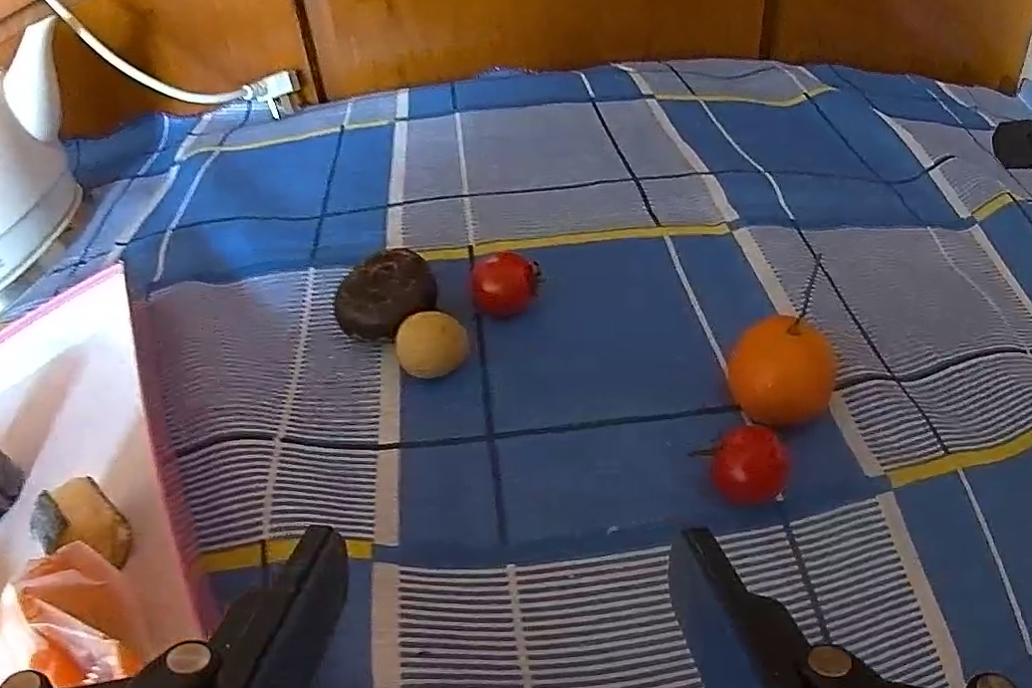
Which is closest to the camera between the red tomato at pixel x=502, y=280 and the orange plastic bag? Tell me briefly.
=> Looks like the orange plastic bag.
check: width of the red tomato at pixel x=502, y=280 < 1.5 inches? (Y/N)
=> Y
Tell me the width of the tan round fruit at pixel x=430, y=343 in the real world. Tell me briefly.
=> 1.1 inches or so.
